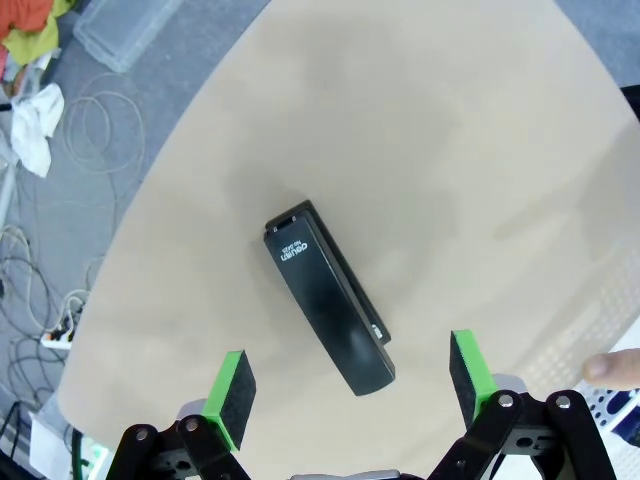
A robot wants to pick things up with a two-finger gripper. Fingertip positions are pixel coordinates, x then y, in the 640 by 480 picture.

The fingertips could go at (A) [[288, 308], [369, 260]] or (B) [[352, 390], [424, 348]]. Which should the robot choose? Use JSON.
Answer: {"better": "A", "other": "slips"}

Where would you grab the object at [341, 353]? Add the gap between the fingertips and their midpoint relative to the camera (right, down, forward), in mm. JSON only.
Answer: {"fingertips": [[296, 311], [368, 273]], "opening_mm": 51, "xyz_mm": [7, 29, 222]}

